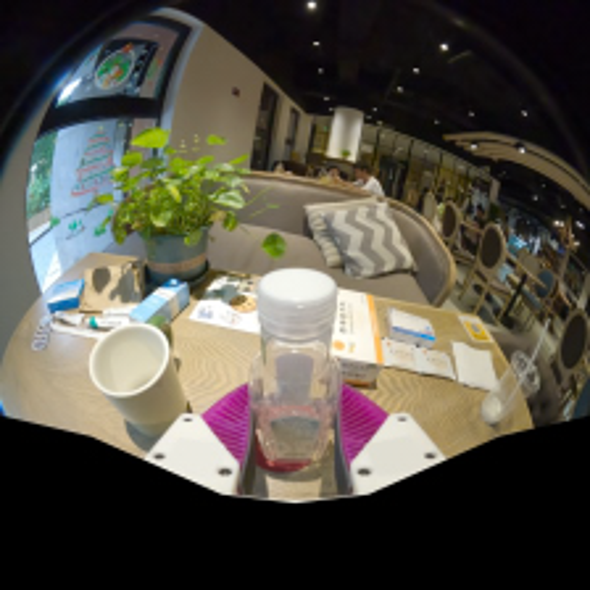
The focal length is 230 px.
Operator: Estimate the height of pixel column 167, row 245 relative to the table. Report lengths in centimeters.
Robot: 9.6 cm
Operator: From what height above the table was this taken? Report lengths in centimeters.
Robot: 24.7 cm
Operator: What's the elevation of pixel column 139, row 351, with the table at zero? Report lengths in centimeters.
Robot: 6.6 cm
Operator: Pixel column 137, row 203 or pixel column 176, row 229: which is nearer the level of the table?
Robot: pixel column 176, row 229
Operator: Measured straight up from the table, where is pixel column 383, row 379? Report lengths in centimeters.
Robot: 0.0 cm
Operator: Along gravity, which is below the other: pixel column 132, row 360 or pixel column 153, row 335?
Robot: pixel column 132, row 360
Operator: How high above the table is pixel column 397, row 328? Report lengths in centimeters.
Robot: 2.1 cm
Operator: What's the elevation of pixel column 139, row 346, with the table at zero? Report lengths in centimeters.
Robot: 7.1 cm
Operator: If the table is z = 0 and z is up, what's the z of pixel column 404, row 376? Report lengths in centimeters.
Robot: 0.0 cm
